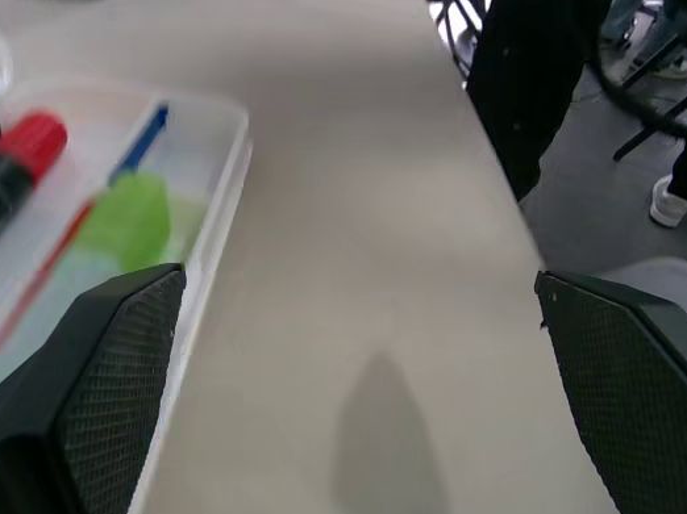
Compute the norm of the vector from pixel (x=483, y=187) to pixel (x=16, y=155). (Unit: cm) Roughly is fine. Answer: 18 cm
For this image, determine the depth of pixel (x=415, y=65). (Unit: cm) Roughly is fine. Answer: 30 cm
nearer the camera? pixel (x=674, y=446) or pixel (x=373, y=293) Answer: Pixel (x=674, y=446)
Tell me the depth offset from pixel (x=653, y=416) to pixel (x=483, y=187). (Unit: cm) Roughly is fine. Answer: 15 cm
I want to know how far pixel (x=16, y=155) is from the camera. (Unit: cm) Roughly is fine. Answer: 17 cm
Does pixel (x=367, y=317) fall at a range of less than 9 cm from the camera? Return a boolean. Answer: False
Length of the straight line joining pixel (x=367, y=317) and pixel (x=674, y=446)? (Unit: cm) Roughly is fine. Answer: 10 cm
